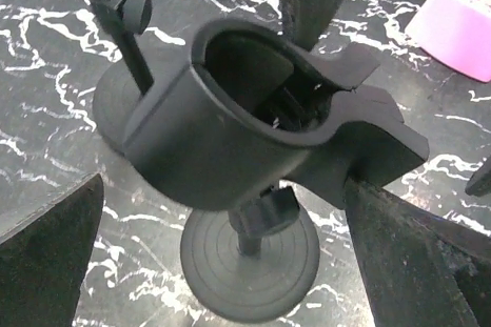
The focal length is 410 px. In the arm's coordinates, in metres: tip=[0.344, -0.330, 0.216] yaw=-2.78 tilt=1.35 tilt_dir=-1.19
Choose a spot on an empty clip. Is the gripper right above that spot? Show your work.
Empty clip: pixel (236, 127)
Where the gripper would land: (223, 185)
Offset right in the picture ≈ 0.007 m
Offset up in the picture ≈ -0.008 m (measured in the arm's xy plane; from this camera angle, the point appears above the landing spot)
Picture right, in the arm's axes = (cos(yaw), sin(yaw)) = (cos(-2.78), sin(-2.78)) = (-0.935, -0.354)
Picture up, in the arm's axes = (-sin(yaw), cos(yaw)) = (0.354, -0.935)
Move = offset right × picture right + offset up × picture up = 0.007 × (-0.935, -0.354) + (-0.008) × (0.354, -0.935) = (-0.009, 0.005) m
Goal = tip + move = (0.344, -0.330) + (-0.009, 0.005) = (0.335, -0.325) m
Length of the move = √((-0.009)² + 0.005²) = 0.010 m
Lined up (within 0.02 m)? 0.010 < 0.02, so yes
